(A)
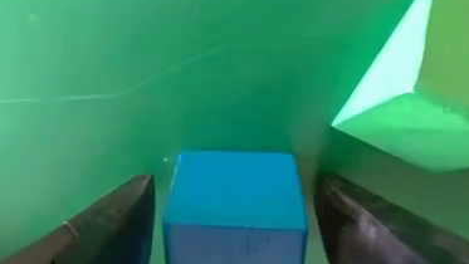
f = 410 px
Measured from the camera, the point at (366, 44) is 8.8 centimeters away.
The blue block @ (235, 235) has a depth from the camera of 8.0 centimeters.
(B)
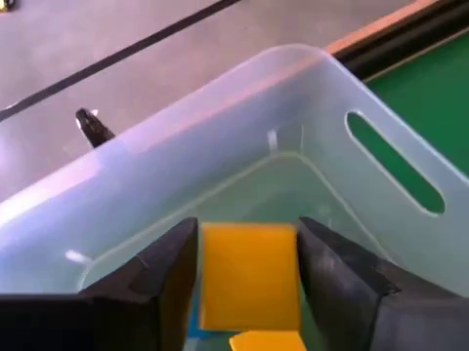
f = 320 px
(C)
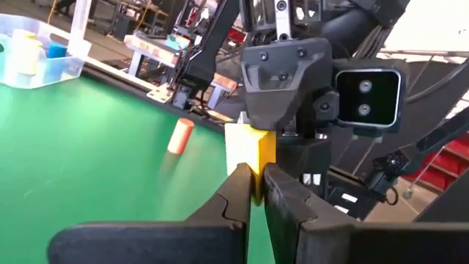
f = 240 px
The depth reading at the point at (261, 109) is 11.7 centimeters.
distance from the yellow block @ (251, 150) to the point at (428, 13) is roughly 496.7 centimeters
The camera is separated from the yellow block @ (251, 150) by 10.3 centimeters.
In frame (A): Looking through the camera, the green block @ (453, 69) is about 7.3 centimeters away.
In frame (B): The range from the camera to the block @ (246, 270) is 9.2 centimeters.
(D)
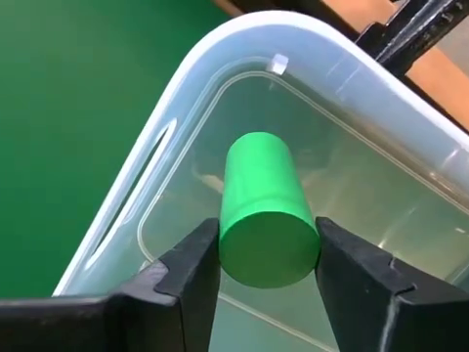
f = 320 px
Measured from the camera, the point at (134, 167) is 16.1 centimeters away.
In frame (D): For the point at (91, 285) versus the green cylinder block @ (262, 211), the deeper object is the point at (91, 285).
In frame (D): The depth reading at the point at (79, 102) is 15.1 centimeters.
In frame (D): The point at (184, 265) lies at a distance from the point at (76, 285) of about 14.3 centimeters.
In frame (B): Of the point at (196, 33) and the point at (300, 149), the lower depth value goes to the point at (300, 149).
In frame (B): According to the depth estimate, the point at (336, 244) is 8.4 centimeters from the camera.
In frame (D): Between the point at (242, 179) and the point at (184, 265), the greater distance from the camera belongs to the point at (242, 179).
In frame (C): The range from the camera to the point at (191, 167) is 41.5 centimeters.
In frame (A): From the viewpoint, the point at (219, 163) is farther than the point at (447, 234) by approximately 2.3 centimeters.
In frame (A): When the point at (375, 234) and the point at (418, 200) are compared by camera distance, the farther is the point at (418, 200).
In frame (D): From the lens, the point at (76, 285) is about 18.3 centimeters away.
